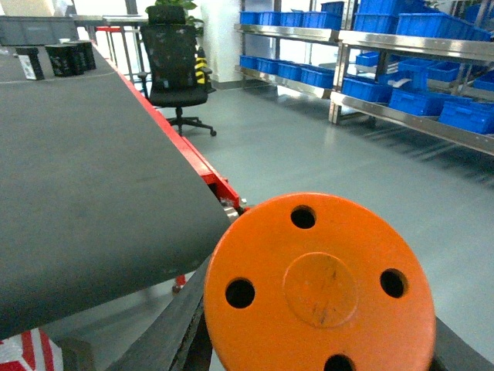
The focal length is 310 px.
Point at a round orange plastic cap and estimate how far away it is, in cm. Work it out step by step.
Location: (316, 287)
Edge pixels: (205, 282), (426, 282)
Apparent span = 426 - 205 = 221 px
Physical span: about 4.7 cm
Depth = focal length * physical span / apparent span = 310 * 4.7 / 221 = 6.6 cm
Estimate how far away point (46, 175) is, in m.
0.61
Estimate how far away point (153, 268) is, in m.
0.45
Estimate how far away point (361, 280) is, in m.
0.07
